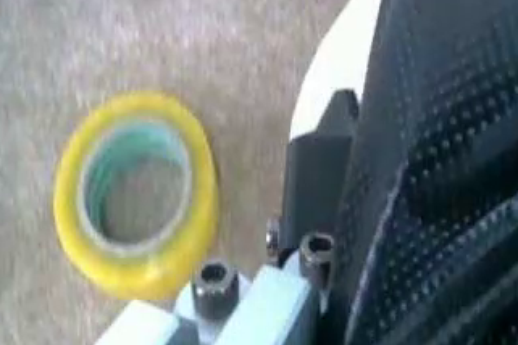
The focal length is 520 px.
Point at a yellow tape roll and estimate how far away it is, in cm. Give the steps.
Location: (136, 126)
Edges: (54, 195), (217, 195)
Apparent span = 217 - 54 = 163 px
True span ≈ 12.2 cm
Distance from the camera = focal length · true span / apparent span = 520 · 12.2 / 163 = 38.9 cm
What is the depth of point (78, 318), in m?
0.400
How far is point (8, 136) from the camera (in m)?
0.449
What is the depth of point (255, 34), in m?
0.502
